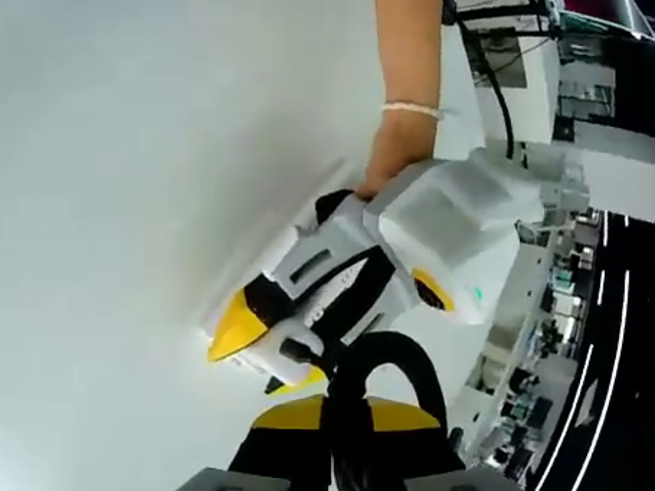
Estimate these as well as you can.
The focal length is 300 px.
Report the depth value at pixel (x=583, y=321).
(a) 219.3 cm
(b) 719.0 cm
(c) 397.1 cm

c

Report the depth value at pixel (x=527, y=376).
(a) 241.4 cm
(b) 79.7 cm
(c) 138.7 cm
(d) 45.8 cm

a

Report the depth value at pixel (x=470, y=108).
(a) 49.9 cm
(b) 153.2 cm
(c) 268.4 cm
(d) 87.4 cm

a

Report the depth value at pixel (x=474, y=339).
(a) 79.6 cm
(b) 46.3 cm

a

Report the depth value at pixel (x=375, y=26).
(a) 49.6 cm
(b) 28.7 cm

b

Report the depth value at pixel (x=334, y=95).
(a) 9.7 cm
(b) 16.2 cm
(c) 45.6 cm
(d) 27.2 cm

d

